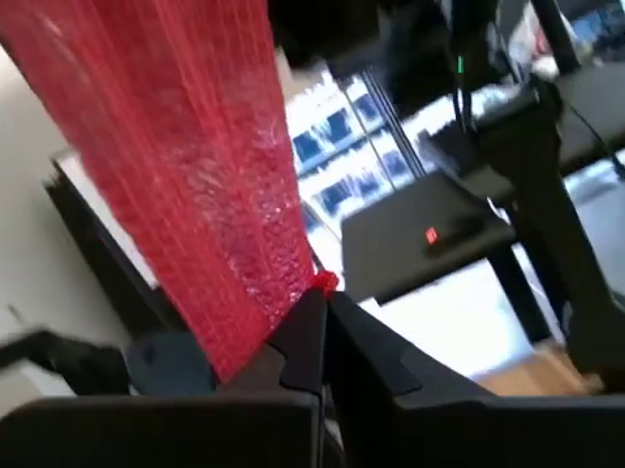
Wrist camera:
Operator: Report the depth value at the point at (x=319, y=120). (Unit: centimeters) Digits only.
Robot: 324.6
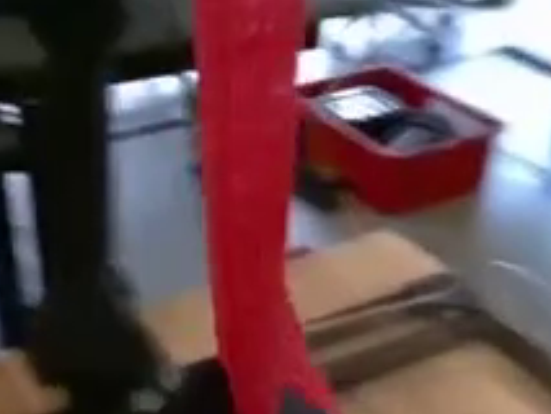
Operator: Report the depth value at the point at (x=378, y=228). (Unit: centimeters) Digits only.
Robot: 245.8
